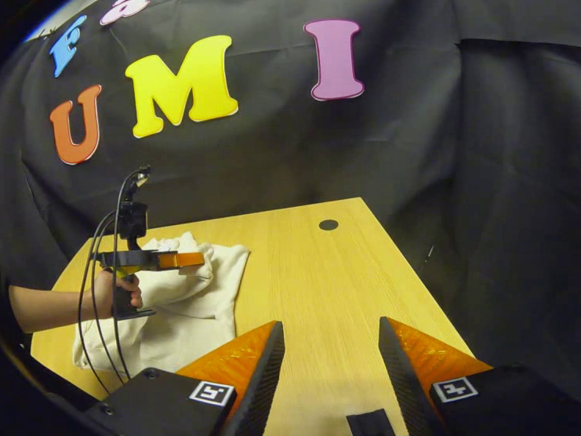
In this image, the depth of the point at <214, 200> is roughly 82.5 cm.
Of the point at <498, 142> and the point at <517, 88>, the camera is closer to the point at <517, 88>.
The 3D distance between the point at <214, 200> and the point at <237, 309> comes to 46.8 cm.
From the lens, the point at <237, 309> is about 47.7 cm away.
In camera coordinates, the point at <440, 360> has a depth of 8.0 cm.
The camera is separated from the point at <362, 35> by 55.0 cm.
The estimated distance from the point at <498, 142> to the point at <517, 88> is 19.5 cm.
